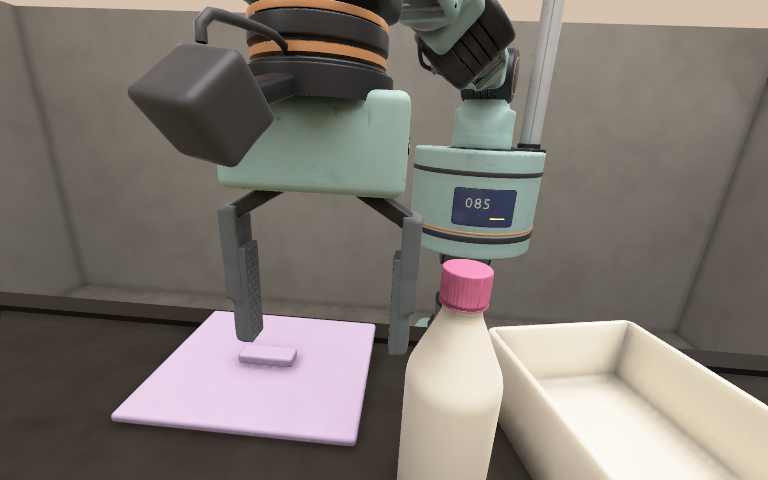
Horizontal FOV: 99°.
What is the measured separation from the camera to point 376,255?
6.487 ft

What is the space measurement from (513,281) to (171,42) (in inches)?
89.77

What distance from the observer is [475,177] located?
0.760 metres

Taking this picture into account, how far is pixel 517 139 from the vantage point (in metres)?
1.723

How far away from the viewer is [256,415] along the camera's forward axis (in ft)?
1.145

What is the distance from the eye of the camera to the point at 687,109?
5.325 ft

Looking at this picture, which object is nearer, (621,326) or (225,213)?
(225,213)

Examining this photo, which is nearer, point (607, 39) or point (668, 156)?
point (607, 39)

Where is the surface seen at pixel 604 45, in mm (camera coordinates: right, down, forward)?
(1051, -927, 1569)

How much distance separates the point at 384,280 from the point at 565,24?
62.93 inches

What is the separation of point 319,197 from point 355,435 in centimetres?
166.0

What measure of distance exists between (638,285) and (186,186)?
2.703 meters

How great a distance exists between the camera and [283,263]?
2.039 metres

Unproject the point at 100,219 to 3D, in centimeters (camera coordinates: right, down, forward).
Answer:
(-176.1, -12.7, 204.4)

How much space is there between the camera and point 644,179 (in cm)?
173.5

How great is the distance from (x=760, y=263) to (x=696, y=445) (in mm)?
1863

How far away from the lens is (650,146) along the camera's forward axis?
1.685 m

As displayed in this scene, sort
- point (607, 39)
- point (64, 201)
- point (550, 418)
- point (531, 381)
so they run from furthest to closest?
1. point (64, 201)
2. point (607, 39)
3. point (531, 381)
4. point (550, 418)

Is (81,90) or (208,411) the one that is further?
(81,90)

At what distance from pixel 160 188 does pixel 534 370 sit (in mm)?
2209

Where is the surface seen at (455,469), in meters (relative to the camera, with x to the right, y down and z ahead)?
(0.050, 0.160, 0.230)

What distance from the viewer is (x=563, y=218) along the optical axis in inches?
71.95

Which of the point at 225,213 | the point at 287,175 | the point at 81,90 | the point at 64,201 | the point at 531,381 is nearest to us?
the point at 287,175
